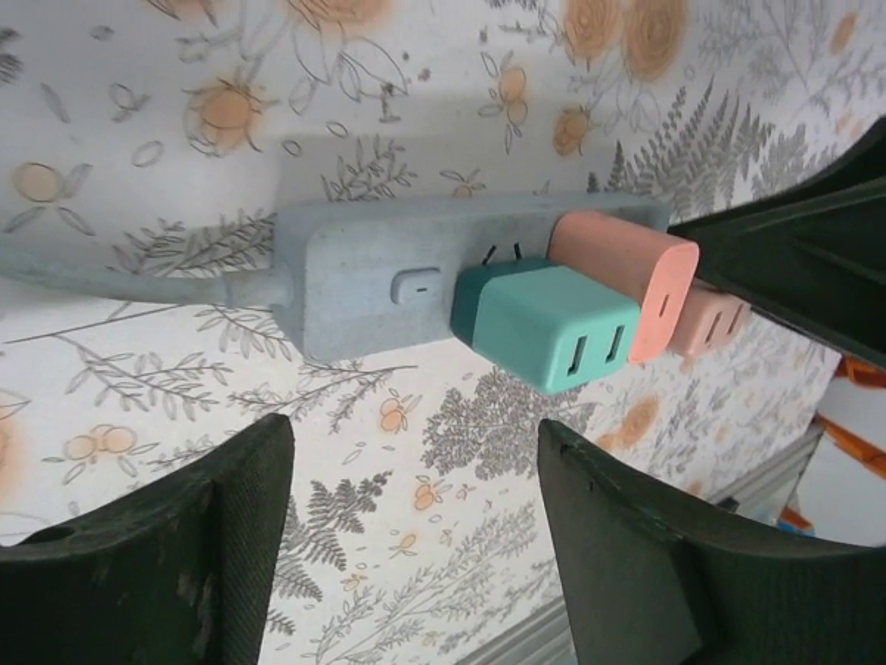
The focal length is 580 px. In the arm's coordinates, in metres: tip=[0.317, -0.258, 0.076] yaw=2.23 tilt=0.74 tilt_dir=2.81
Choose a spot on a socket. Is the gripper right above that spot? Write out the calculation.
Socket: pixel (373, 266)
Spot straight below the gripper: (334, 366)
Offset right in the image: about 0.012 m
Offset up in the image: about 0.031 m
Image right, in the arm's axes = (cos(yaw), sin(yaw)) = (cos(2.23), sin(2.23)) = (-0.612, 0.790)
Image up, in the arm's axes = (-sin(yaw), cos(yaw)) = (-0.790, -0.612)
Move = offset right * image right + offset up * image up = 0.012 * (-0.612, 0.790) + 0.031 * (-0.790, -0.612) = (-0.032, -0.009) m
Target = tip + move = (0.317, -0.258) + (-0.032, -0.009) = (0.285, -0.267) m
Length of the move = sqrt((-0.032)^2 + (-0.009)^2) = 0.033 m
Lined up (within 0.02 m)? 0.033 >= 0.02, so no
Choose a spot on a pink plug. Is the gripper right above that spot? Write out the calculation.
Pink plug: pixel (714, 316)
Spot straight below the gripper: (334, 366)
Offset right in the image: about 0.124 m
Offset up in the image: about 0.002 m
Image right, in the arm's axes = (cos(yaw), sin(yaw)) = (cos(2.23), sin(2.23)) = (-0.612, 0.790)
Image up, in the arm's axes = (-sin(yaw), cos(yaw)) = (-0.790, -0.612)
Move = offset right * image right + offset up * image up = 0.124 * (-0.612, 0.790) + 0.002 * (-0.790, -0.612) = (-0.077, 0.097) m
Target = tip + move = (0.317, -0.258) + (-0.077, 0.097) = (0.240, -0.161) m
Length of the move = sqrt((-0.077)^2 + 0.097^2) = 0.124 m
Lined up (within 0.02 m)? 0.124 >= 0.02, so no
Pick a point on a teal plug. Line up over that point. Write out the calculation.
Teal plug: pixel (550, 325)
Spot straight below the gripper: (334, 366)
Offset right in the image: about 0.045 m
Offset up in the image: about 0.019 m
Image right, in the arm's axes = (cos(yaw), sin(yaw)) = (cos(2.23), sin(2.23)) = (-0.612, 0.790)
Image up, in the arm's axes = (-sin(yaw), cos(yaw)) = (-0.790, -0.612)
Move = offset right * image right + offset up * image up = 0.045 * (-0.612, 0.790) + 0.019 * (-0.790, -0.612) = (-0.043, 0.024) m
Target = tip + move = (0.317, -0.258) + (-0.043, 0.024) = (0.274, -0.234) m
Length of the move = sqrt((-0.043)^2 + 0.024^2) = 0.049 m
Lined up before moving (within 0.02 m)? 0.049 >= 0.02, so no
